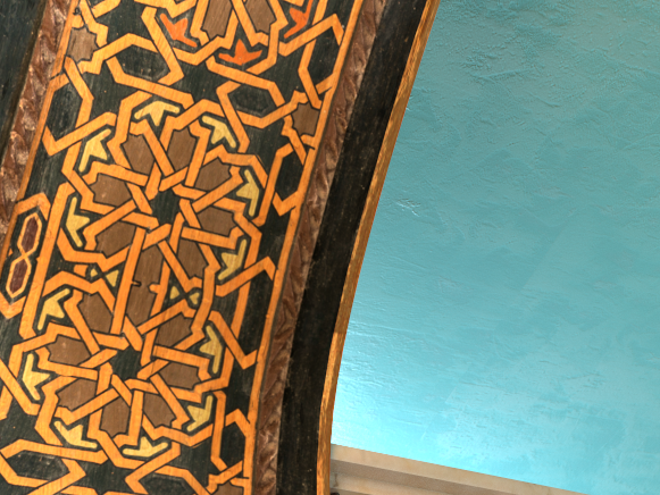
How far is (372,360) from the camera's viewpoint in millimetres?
4443

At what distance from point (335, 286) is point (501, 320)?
5.29ft

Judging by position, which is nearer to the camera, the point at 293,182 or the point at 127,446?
the point at 127,446

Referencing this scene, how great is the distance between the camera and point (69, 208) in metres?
2.72

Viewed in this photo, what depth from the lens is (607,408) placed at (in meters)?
4.70

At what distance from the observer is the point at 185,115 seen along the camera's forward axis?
2795 millimetres

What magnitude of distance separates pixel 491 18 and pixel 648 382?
213 cm

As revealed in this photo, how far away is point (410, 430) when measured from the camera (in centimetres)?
477

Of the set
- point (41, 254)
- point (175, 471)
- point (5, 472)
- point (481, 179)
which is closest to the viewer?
point (5, 472)

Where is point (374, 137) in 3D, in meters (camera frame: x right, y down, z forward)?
(0.13, -0.32, 2.92)

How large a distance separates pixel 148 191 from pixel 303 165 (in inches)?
17.0

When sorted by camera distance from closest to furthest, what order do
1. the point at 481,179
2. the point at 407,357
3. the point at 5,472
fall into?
the point at 5,472 < the point at 481,179 < the point at 407,357

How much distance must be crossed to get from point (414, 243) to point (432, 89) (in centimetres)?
71

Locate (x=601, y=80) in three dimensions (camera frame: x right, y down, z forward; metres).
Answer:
(0.98, -0.62, 3.53)

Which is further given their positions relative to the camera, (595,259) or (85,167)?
(595,259)

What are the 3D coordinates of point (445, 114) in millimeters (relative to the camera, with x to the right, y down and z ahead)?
(419, -490, 3627)

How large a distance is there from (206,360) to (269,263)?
33 centimetres

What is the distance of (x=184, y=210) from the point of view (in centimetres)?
279

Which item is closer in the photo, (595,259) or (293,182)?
(293,182)

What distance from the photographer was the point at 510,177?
12.5 ft

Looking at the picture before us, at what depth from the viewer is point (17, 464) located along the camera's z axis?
7.71ft

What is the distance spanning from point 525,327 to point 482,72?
52.0 inches

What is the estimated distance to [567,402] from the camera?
15.3ft
